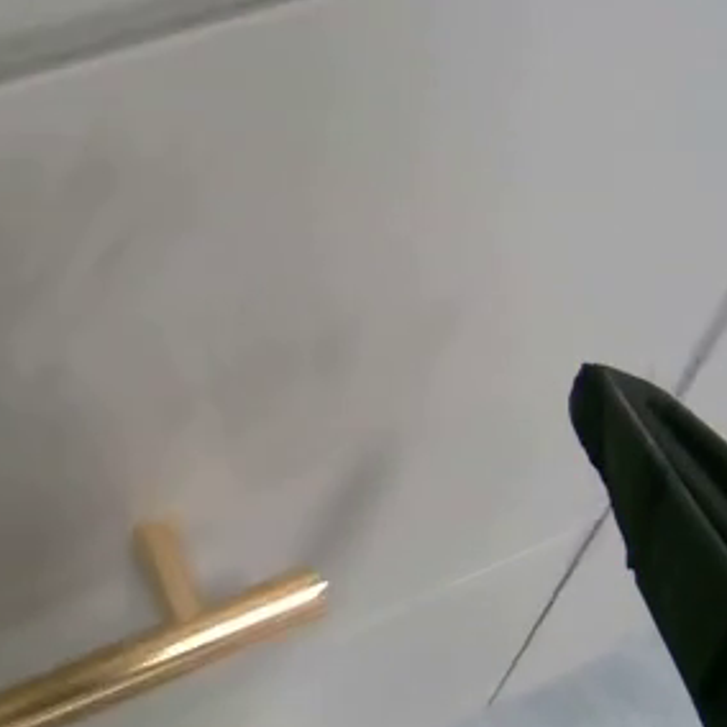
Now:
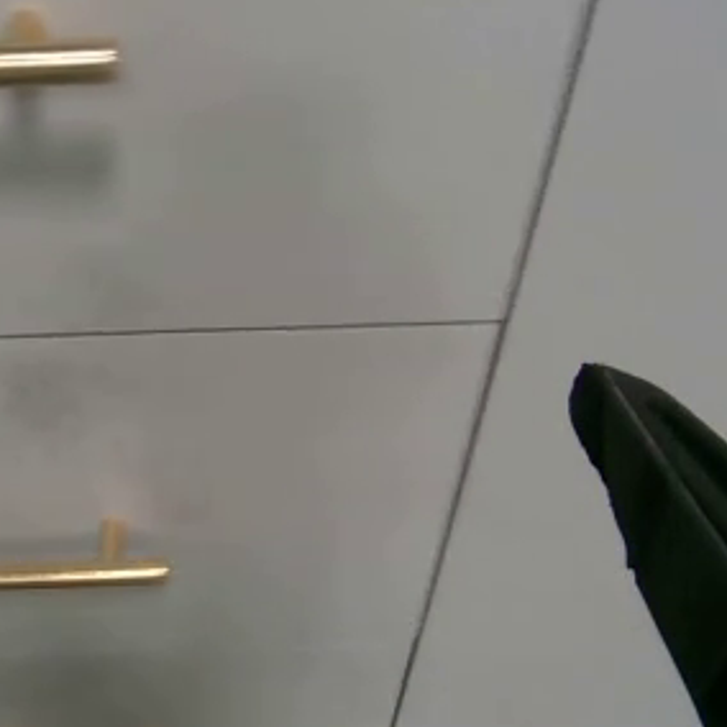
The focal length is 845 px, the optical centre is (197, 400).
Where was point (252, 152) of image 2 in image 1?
out of view
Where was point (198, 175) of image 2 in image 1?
out of view
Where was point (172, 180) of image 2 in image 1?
out of view
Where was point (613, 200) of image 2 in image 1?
out of view
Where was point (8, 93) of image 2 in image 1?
out of view
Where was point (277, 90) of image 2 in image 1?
out of view
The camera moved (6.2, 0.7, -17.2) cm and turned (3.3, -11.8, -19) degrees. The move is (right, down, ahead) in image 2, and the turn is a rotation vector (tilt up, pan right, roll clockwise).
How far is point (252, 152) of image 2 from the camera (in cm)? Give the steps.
In image 1: out of view, so can't triangulate
Depth by eye ≈ 27.2 cm
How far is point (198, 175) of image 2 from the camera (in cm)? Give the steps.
In image 1: out of view, so can't triangulate
Depth by eye ≈ 27.8 cm
